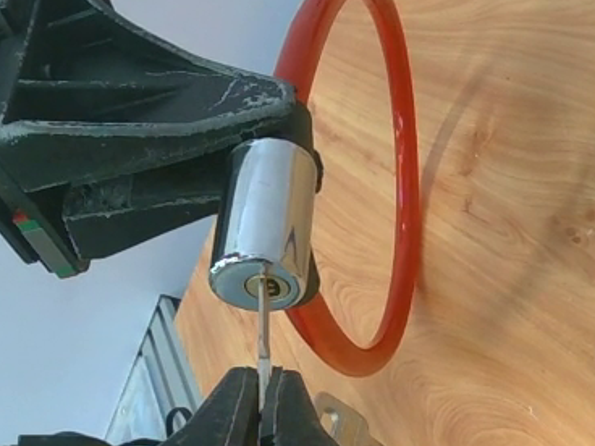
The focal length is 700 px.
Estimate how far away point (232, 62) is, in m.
0.66
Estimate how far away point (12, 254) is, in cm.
69.5
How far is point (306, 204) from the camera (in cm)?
17.9
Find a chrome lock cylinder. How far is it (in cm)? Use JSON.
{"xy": [264, 225], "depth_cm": 17.0}
